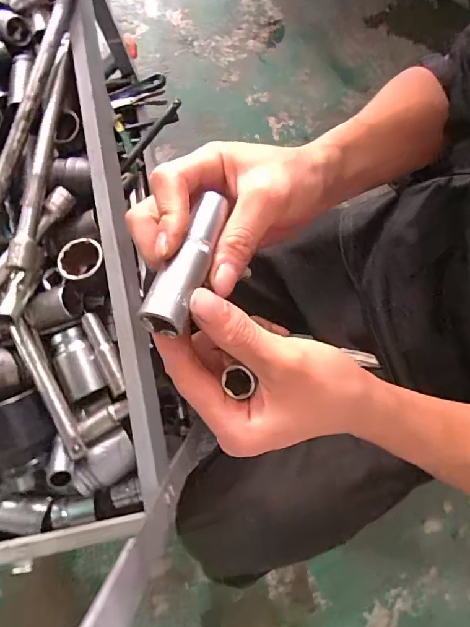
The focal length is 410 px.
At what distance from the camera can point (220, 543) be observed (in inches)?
19.83

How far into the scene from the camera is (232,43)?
0.920 meters

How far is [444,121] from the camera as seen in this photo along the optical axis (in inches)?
12.89

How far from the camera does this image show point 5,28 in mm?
422

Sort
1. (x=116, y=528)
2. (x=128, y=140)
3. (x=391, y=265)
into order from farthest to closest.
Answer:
(x=128, y=140), (x=391, y=265), (x=116, y=528)

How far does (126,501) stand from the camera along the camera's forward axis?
0.386 meters

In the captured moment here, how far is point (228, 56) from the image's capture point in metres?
0.910

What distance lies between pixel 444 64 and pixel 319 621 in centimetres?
88.6

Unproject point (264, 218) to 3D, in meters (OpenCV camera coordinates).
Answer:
(0.016, -0.050, 0.207)

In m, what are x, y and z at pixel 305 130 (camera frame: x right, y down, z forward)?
(0.161, -0.420, 0.883)

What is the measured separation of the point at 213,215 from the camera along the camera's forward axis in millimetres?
209

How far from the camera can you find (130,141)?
0.723m

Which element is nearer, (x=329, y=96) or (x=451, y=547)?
(x=451, y=547)

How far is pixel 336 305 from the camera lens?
50.9cm

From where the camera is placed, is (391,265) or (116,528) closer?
(116,528)

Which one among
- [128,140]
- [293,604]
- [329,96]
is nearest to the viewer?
[128,140]

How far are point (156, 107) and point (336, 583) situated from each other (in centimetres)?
93.3

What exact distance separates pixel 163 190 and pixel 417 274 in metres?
0.338

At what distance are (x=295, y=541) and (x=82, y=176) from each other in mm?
480

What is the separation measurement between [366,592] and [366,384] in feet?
2.453

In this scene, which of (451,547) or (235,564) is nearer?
(235,564)

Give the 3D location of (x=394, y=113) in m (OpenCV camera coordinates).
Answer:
(0.125, -0.158, 0.303)

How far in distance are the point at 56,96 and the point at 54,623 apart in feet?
3.230
